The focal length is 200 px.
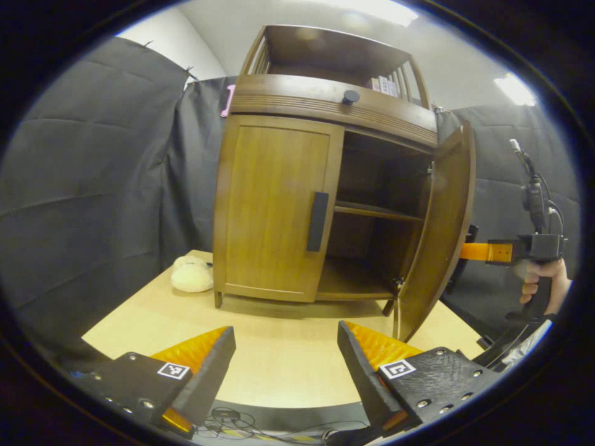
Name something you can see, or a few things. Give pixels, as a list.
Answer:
- shelf [377, 212]
- double-door shoe cabinet [318, 186]

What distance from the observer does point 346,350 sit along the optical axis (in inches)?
3.77

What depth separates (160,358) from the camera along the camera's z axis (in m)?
0.057

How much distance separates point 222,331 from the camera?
0.355 ft

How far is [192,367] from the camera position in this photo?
6.0cm

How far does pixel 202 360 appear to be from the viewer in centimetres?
6.9

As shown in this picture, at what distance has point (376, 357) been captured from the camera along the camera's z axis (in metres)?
0.074

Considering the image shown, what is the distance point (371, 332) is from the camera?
0.339 feet

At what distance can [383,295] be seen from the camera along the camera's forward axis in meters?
0.453

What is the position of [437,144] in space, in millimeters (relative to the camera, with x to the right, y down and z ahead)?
(337, -210, 348)

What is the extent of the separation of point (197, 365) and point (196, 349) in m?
0.016

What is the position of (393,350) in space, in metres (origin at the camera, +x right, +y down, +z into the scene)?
(0.055, 0.077, 0.076)
